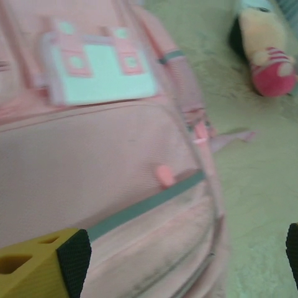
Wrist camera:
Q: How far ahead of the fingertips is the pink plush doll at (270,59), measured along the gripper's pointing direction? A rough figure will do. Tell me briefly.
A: Around 40 centimetres forward.
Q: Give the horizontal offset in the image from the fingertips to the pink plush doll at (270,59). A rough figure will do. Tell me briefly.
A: Just about 15 centimetres to the right.
